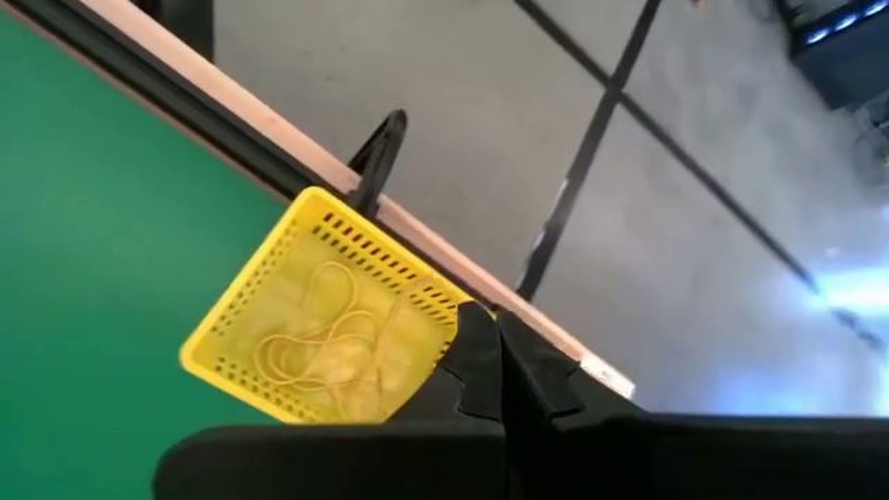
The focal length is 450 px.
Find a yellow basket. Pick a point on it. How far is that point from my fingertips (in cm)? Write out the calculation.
Where the fingertips would meet: pixel (495, 329), depth: about 10.9 cm
Yellow basket: pixel (322, 338), depth: about 28.9 cm
Forward = object depth - fingertip depth = 28.9 - 10.9 = 18.0 cm
Right of the fingertips: about -9.3 cm
Down from the fingertips: about 3.7 cm
Total distance = sqrt(forward^2 + right^2 + down^2) = sqrt(18.0^2 + (-9.3)^2 + 3.7^2) = 20.6 cm
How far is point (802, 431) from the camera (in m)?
0.035
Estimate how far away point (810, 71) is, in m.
2.425
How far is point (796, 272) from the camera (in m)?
2.103
